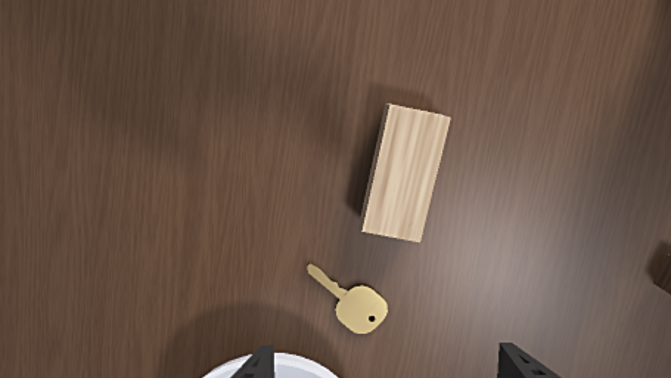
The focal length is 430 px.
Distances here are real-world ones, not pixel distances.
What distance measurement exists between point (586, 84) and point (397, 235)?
129 mm

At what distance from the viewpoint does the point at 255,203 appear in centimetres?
24.3

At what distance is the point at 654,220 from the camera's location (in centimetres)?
24.3

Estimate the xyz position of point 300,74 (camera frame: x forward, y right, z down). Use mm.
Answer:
(226, -19, -61)

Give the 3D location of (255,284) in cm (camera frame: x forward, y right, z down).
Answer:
(25.5, -4.6, 5.4)

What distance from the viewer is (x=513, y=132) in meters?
0.23

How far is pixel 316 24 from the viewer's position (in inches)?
8.65

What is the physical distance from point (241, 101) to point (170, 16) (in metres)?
0.06

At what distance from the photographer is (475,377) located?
0.27 metres

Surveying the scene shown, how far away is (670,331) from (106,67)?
1.162 feet

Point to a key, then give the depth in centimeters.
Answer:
(354,303), 25.3 centimeters

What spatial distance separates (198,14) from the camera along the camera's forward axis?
8.64 inches

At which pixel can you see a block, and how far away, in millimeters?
[403,172], 216 millimeters

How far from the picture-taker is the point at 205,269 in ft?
0.83

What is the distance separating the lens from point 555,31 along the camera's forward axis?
21.9cm
